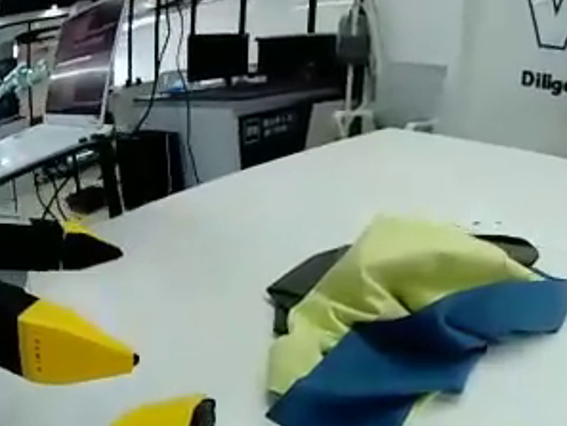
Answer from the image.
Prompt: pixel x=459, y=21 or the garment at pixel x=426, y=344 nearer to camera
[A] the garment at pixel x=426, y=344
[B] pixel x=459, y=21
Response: [A] the garment at pixel x=426, y=344

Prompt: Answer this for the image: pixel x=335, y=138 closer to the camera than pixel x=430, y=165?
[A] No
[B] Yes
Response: [A] No

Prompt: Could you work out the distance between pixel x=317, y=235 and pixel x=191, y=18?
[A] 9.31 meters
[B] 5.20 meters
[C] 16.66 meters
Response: [B] 5.20 meters

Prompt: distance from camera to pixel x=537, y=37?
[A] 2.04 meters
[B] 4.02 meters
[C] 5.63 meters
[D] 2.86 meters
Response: [A] 2.04 meters

